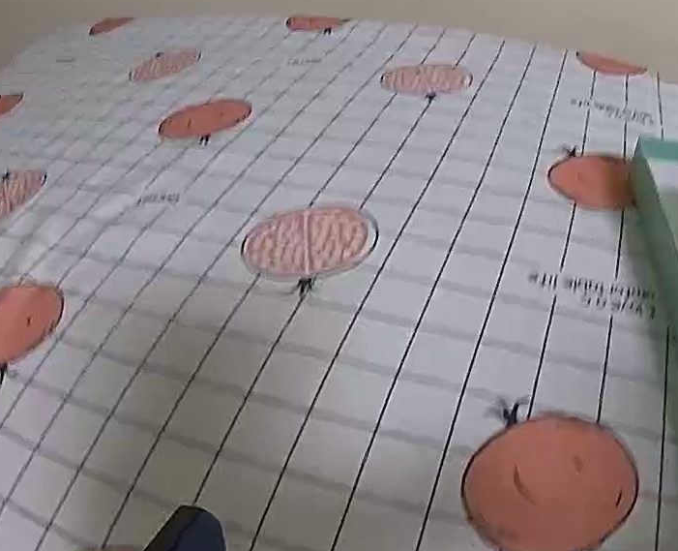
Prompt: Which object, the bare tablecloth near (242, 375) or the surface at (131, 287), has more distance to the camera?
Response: surface at (131, 287)

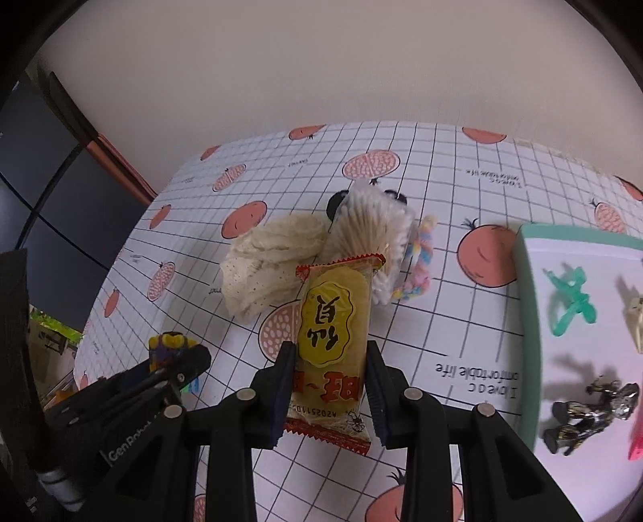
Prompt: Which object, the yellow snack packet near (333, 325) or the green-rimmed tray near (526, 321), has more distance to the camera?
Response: green-rimmed tray

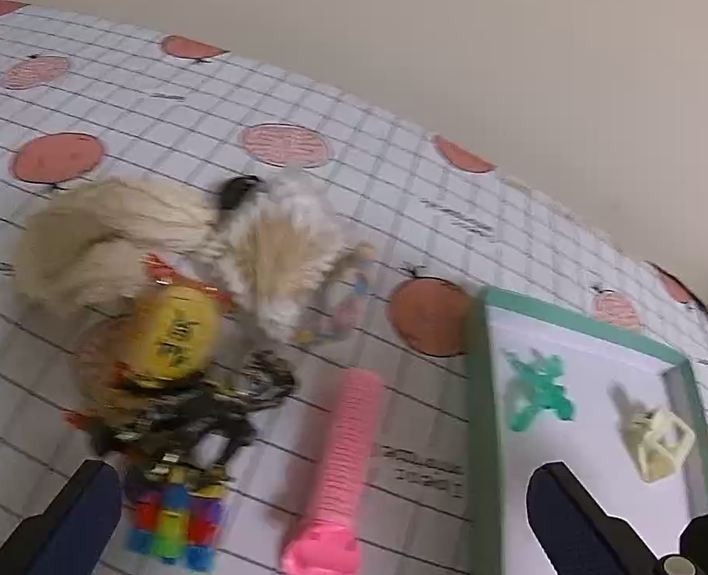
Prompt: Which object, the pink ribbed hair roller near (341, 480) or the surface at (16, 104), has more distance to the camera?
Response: surface at (16, 104)

